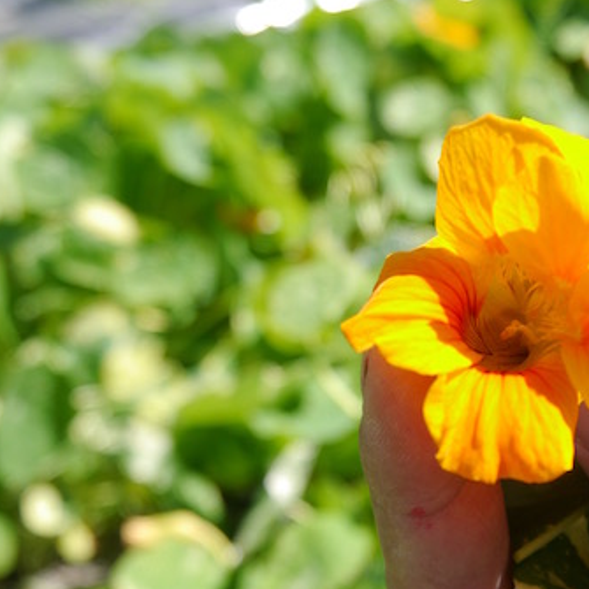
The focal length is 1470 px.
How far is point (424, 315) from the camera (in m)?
0.22
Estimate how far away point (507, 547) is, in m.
0.24
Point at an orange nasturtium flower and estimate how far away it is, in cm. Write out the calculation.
Position in the image: (530, 306)
Edges: (516, 479), (544, 127)
Apparent size = sqrt((544 - 516)**2 + (479 - 127)**2) = 353 px
Physical size ~ 5.2 cm
Depth = focal length * physical size / apparent size = 1470 * 5.2 / 353 = 21.7 cm
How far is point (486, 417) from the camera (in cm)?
20.7
